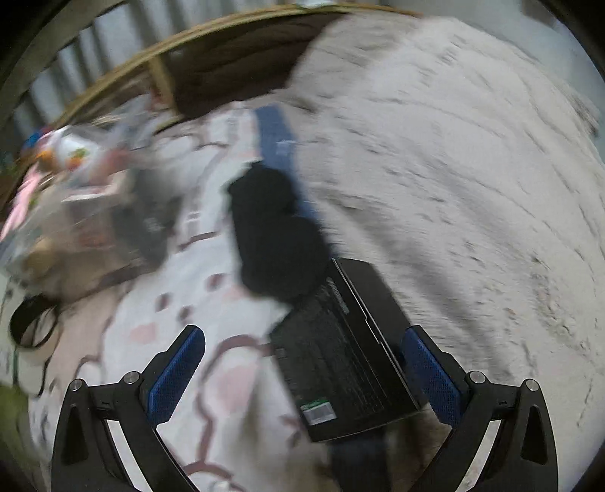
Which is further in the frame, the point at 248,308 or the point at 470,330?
the point at 248,308

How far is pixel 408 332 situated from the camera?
10.1 cm

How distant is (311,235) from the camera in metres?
0.246

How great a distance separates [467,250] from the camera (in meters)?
0.138

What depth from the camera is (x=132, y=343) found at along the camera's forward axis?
0.224m

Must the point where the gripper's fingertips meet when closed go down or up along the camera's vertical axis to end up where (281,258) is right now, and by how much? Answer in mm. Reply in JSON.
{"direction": "up", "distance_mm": 38}

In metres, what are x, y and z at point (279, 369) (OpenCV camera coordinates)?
(-0.019, 0.081, 0.160)

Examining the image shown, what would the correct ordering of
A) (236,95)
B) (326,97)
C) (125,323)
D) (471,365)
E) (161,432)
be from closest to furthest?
(471,365) < (161,432) < (125,323) < (326,97) < (236,95)

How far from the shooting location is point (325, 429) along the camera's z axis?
0.120 meters

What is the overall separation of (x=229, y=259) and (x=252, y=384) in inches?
5.96

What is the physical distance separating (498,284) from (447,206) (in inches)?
2.82

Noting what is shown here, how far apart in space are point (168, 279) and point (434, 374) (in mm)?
314

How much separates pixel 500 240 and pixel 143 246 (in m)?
0.389

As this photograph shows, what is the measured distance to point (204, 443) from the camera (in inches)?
6.15

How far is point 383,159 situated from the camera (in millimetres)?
199

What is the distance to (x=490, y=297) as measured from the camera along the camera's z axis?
11.9 cm

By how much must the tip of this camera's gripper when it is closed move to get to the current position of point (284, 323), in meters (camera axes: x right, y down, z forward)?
(-0.015, 0.009, 0.034)

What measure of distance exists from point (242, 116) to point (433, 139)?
45.0 cm

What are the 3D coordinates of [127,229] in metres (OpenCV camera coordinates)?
(-0.223, -0.040, 0.231)

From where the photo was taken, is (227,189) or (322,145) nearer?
(322,145)

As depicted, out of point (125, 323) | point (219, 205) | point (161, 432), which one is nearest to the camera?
point (161, 432)

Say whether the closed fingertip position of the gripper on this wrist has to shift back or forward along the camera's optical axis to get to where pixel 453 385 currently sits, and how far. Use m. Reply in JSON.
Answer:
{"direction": "back", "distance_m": 0.069}

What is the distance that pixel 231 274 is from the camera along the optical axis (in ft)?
0.838

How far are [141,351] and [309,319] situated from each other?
0.739ft

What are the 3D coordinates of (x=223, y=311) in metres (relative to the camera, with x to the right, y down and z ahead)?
(-0.084, 0.053, 0.230)

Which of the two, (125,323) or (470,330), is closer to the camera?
(470,330)

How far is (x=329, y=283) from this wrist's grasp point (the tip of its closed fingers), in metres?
0.029
